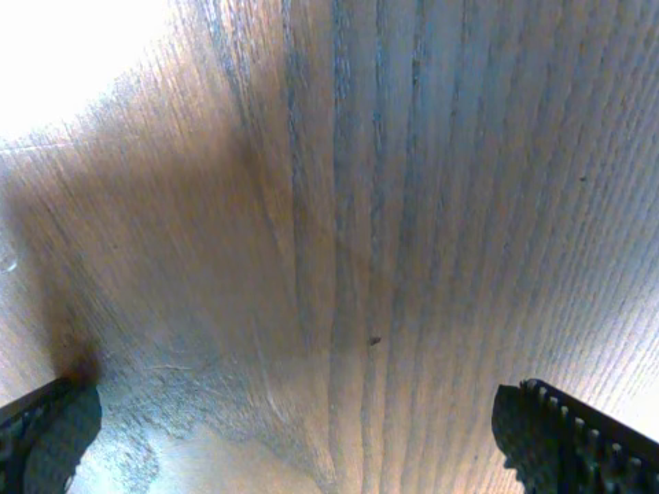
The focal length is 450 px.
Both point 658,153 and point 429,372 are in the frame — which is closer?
point 658,153

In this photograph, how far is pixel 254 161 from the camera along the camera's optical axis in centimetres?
7.5

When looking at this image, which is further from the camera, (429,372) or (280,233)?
(429,372)

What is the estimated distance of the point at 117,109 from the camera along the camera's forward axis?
0.063 m

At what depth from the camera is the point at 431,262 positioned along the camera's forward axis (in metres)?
0.102

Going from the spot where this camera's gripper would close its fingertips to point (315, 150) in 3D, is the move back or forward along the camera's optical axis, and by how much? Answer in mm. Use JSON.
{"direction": "back", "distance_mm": 18}

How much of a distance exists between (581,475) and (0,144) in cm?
10.8

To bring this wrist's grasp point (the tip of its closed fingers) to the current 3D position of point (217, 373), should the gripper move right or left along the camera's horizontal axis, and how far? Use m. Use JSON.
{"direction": "left", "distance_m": 0.018}

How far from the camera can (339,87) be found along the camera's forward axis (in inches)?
2.84

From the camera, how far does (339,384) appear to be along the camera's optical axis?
11.9cm

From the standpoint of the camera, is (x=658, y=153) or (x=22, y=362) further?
(x=658, y=153)

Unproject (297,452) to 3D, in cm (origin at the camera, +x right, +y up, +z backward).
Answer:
(-1.0, -6.1, -13.2)

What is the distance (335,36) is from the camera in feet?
0.221

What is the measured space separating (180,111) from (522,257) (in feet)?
0.280

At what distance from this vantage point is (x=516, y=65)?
8.0cm

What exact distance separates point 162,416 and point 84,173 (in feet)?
0.214

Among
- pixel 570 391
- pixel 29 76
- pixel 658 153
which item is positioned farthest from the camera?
pixel 570 391

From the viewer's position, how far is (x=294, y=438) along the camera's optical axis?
128mm

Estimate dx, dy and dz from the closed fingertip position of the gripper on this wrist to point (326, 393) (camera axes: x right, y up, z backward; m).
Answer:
(0.007, -0.005, -0.024)

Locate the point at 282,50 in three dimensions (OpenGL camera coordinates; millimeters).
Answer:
(-7, 29, -66)

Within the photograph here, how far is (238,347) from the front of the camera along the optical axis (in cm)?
9.9

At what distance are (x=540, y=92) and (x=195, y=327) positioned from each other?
8.1 cm

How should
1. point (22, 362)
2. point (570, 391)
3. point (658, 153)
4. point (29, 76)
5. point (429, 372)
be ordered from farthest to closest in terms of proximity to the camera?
point (570, 391) > point (429, 372) > point (658, 153) > point (22, 362) > point (29, 76)

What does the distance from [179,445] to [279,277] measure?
5.9cm

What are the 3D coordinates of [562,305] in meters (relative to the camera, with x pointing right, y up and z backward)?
(0.064, -0.016, -0.128)

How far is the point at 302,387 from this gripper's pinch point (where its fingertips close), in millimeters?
20

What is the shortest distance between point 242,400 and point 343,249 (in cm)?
4.9
